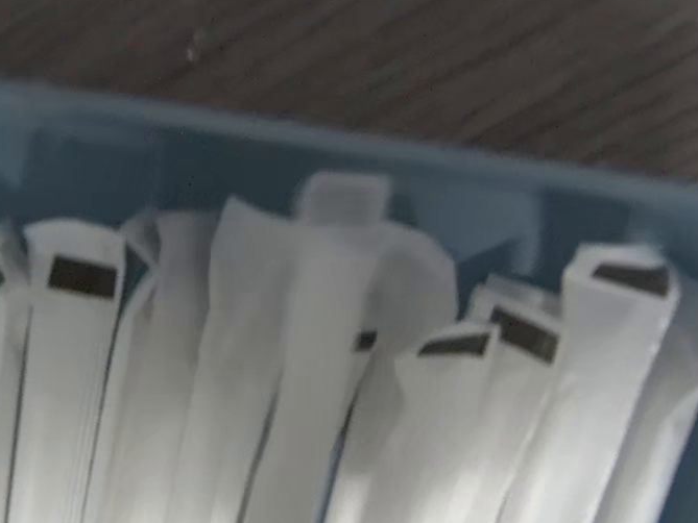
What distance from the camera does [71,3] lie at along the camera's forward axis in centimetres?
10.1

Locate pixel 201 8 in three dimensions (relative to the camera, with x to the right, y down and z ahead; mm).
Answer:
(-22, -35, 101)

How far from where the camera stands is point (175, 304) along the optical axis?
98mm

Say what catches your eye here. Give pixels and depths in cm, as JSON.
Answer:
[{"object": "box", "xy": [68, 439], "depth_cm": 10.2}]

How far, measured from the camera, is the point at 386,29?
10.3 cm

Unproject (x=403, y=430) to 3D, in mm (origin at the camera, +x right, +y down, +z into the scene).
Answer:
(7, 22, 101)

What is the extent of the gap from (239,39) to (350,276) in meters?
0.037

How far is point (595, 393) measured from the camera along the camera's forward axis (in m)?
0.101

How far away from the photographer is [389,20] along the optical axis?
10.2 centimetres

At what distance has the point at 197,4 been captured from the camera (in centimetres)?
10.1

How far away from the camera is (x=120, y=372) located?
0.100 m

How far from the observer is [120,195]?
98mm

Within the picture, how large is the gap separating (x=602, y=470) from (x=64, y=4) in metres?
0.101

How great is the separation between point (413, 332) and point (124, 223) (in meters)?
0.043

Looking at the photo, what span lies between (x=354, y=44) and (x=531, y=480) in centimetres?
6.4
